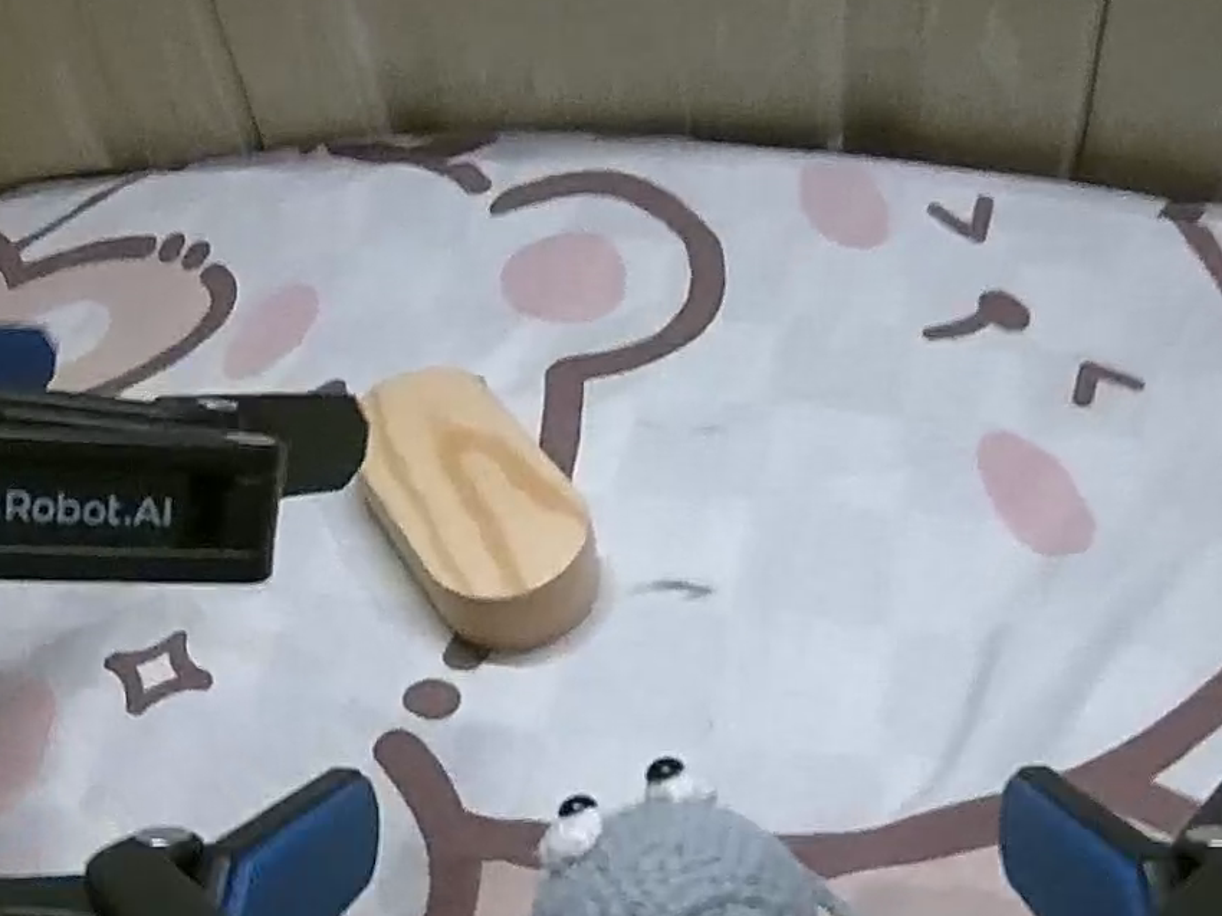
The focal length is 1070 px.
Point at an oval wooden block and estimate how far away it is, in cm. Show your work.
Location: (479, 514)
Endpoints: (401, 557), (547, 458)
Apparent span = √((547 − 401)² + (557 − 458)²) = 176 px
Real span ≈ 4.6 cm
Distance from the camera = focal length × real span ÷ apparent span = 1070 × 4.6 ÷ 176 = 28.0 cm
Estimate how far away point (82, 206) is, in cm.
41.8
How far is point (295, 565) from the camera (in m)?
0.285
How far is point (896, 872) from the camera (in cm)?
22.2
